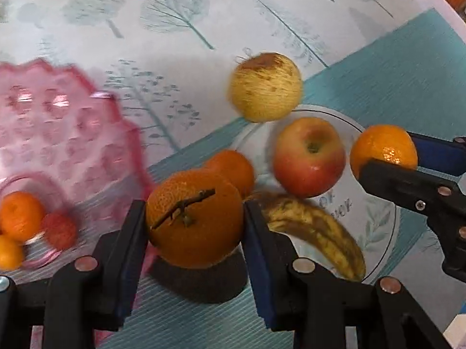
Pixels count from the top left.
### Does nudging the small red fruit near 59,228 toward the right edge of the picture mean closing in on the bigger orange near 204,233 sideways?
Yes.

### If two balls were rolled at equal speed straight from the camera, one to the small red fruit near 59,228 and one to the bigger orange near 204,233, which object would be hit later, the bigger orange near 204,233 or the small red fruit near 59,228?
The small red fruit.

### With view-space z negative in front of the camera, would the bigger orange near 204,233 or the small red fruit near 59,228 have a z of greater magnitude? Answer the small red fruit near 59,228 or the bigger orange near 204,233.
The small red fruit.

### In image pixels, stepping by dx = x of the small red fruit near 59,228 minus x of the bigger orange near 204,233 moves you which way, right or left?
Left.

